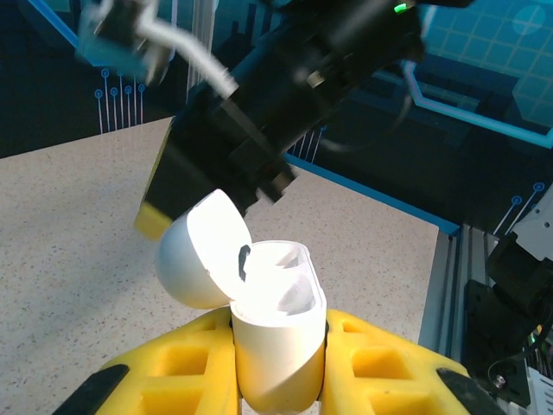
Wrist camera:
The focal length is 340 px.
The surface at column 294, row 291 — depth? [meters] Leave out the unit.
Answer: 0.078
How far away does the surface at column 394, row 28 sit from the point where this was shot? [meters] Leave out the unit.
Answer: 0.173
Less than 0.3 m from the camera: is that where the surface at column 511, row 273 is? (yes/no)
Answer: no
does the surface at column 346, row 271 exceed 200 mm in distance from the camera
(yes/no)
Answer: yes
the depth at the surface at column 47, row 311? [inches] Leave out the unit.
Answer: 13.7
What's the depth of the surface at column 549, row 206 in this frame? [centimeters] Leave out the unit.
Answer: 34.8
